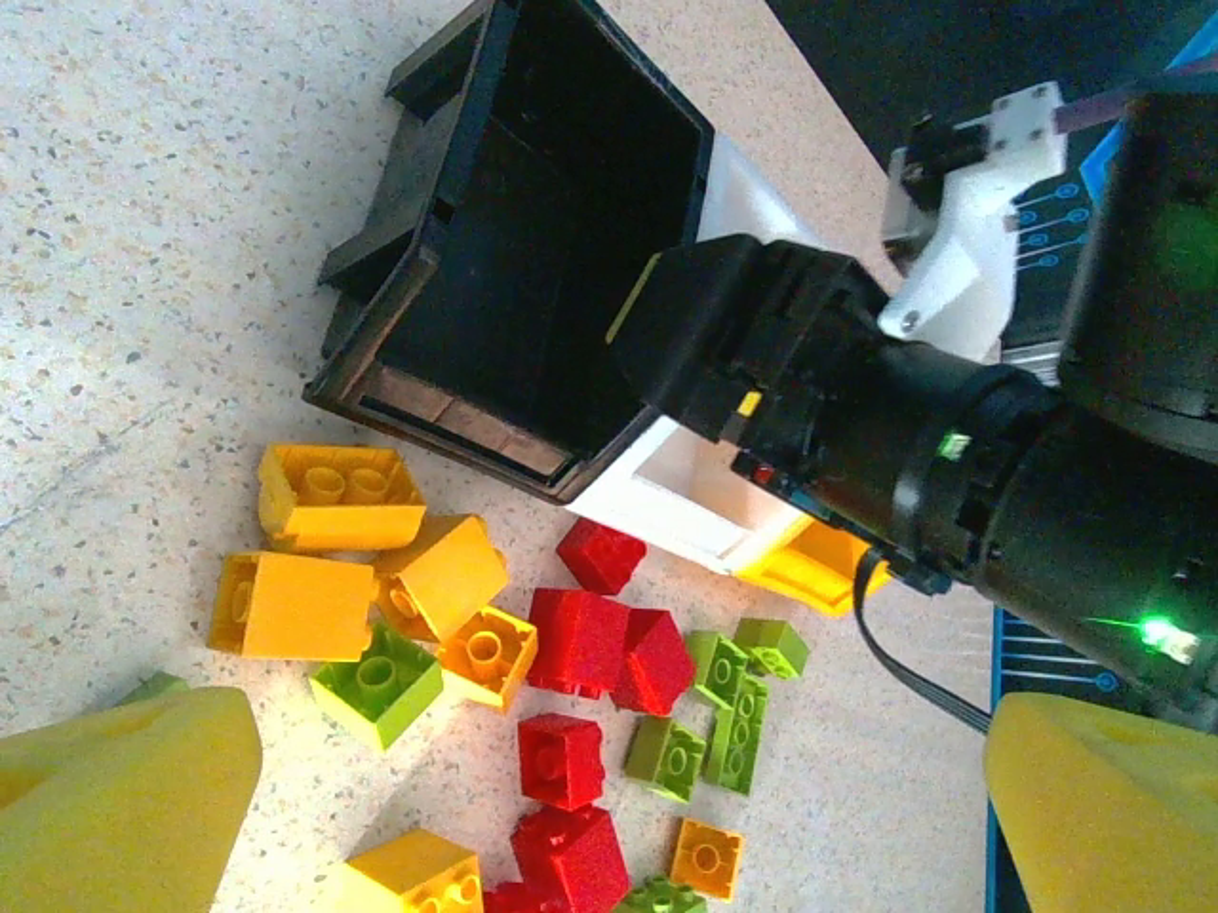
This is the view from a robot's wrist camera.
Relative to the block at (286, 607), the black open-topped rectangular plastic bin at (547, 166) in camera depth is farther.
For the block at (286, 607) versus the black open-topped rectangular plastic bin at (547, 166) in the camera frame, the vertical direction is down.
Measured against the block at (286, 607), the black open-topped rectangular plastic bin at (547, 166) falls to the right in the image.
